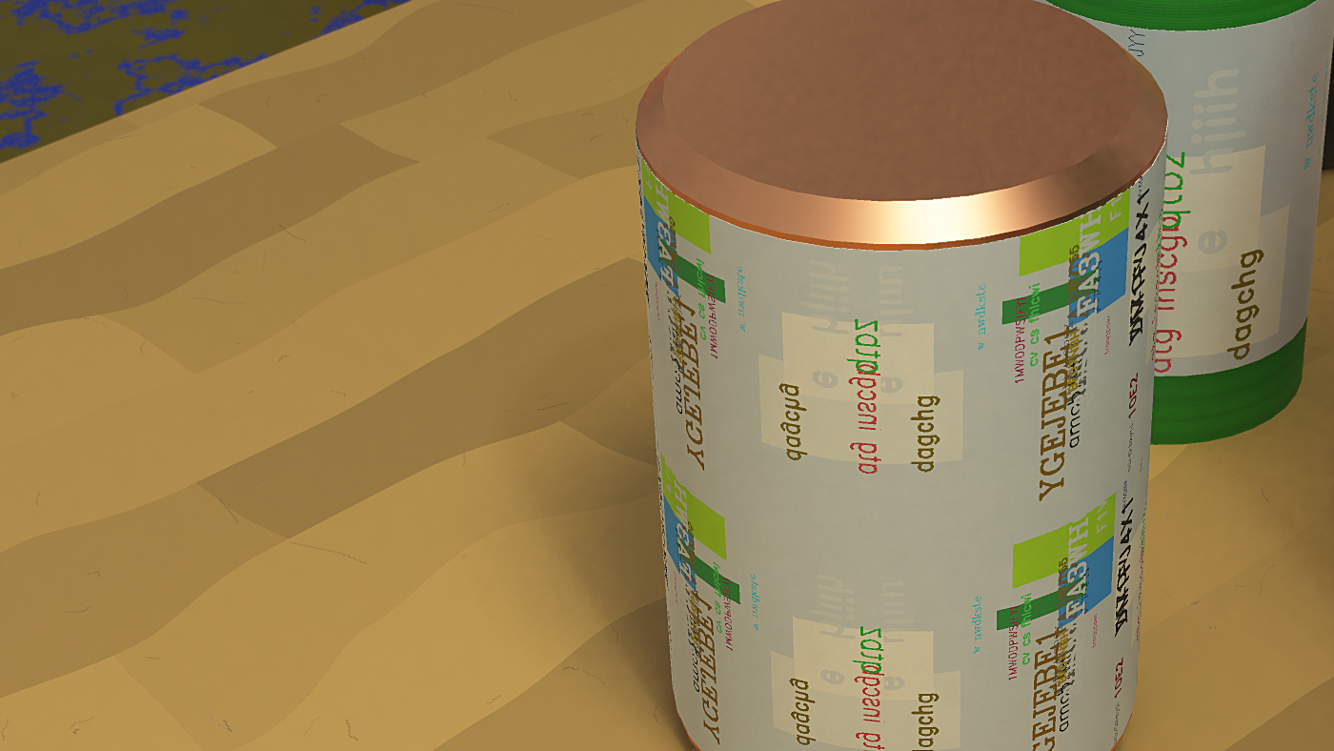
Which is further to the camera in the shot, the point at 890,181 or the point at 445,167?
the point at 445,167

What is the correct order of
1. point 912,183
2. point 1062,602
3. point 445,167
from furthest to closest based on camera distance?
point 445,167, point 1062,602, point 912,183

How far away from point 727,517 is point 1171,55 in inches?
4.82

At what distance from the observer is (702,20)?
2.113 feet

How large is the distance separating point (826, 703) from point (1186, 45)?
0.432 ft

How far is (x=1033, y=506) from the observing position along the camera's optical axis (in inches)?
14.53

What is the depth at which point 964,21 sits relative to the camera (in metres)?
0.386

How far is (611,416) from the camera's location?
50.3 centimetres

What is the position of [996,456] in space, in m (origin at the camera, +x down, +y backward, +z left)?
(0.011, -0.362, -0.045)

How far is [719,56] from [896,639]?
0.087m

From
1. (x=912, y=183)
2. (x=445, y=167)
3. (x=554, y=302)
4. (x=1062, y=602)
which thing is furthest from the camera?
(x=445, y=167)

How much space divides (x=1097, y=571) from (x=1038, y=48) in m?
0.076

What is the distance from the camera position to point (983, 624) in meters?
0.377

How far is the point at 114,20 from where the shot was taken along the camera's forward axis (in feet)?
7.483

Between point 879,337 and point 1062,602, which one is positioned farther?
point 1062,602

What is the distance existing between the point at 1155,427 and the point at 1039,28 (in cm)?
12.2

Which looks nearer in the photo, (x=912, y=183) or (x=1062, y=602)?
(x=912, y=183)

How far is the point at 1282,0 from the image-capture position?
441 mm

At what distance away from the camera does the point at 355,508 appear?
48.2cm

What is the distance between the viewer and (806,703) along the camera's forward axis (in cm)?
38.9

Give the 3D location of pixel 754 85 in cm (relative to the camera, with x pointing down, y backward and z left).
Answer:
(-4.1, -37.3, -1.2)

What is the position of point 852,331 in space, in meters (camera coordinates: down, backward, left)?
(-0.006, -0.350, -0.024)
